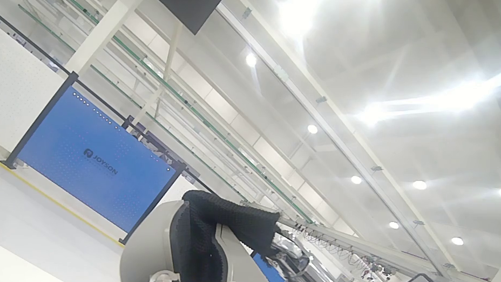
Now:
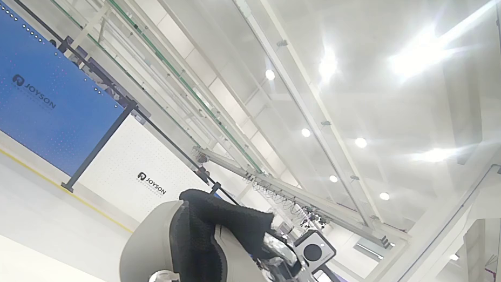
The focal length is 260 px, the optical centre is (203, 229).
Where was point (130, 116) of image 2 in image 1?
[181, 177]
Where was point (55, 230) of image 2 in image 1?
out of view
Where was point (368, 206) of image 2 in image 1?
[439, 253]
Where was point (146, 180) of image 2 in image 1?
hidden
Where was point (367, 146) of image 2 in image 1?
[427, 188]
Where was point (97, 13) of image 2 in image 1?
[153, 95]
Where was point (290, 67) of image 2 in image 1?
[332, 120]
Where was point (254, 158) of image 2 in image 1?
[303, 208]
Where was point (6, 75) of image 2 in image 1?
[79, 150]
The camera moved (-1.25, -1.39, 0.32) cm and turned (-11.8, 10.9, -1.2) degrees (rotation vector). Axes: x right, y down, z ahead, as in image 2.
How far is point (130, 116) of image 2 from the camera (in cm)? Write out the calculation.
Same point in image 1: (181, 177)
Lens distortion: small
Without the rotation = (181, 177) rotated by (11.8, -10.9, 1.2) degrees = (128, 114)
Disparity in x = 128 - 130 = -2 px, too small to triangulate
Estimated depth ≈ 276.5 cm
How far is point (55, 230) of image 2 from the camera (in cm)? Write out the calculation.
Same point in image 1: out of view, so can't triangulate
Estimated depth ≈ 196.5 cm
